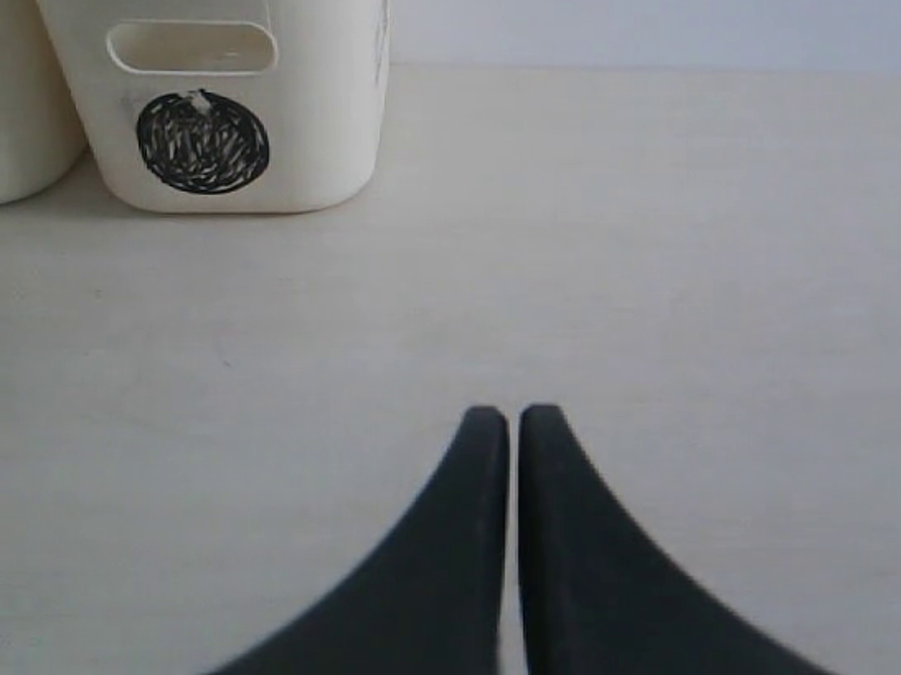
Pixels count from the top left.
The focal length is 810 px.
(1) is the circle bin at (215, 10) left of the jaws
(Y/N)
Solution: Y
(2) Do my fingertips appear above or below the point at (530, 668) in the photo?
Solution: above
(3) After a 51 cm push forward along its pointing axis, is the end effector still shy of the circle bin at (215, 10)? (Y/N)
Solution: N
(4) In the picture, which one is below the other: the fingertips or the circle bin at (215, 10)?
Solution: the fingertips
